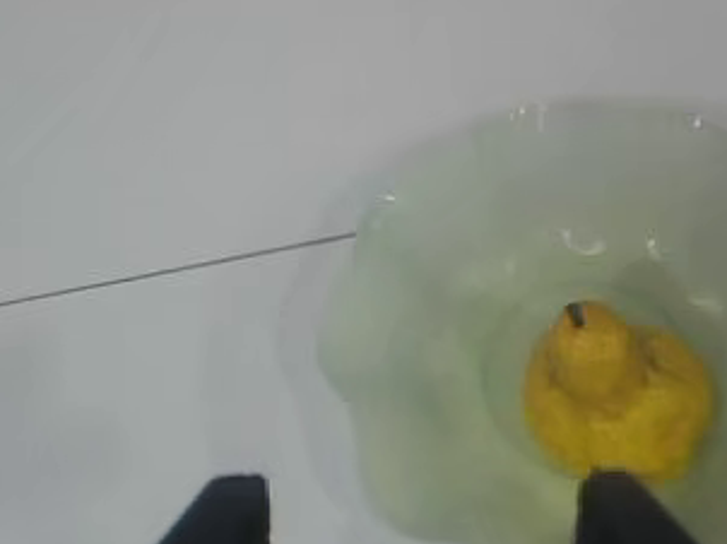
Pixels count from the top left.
the spot at <641, 523> z distance from camera - 10.5 cm
distance from camera to the spot at <1, 326> - 58.0 cm
the spot at <692, 208> distance from lens - 51.7 cm
true distance the spot at <641, 523> to the spot at <56, 263> - 51.8 cm
the spot at <56, 263> distance from viewpoint - 59.1 cm
the spot at <83, 210> depth estimate - 60.4 cm
viewer distance to the spot at <73, 99> - 63.8 cm
distance from camera to the spot at <675, 58> - 58.7 cm
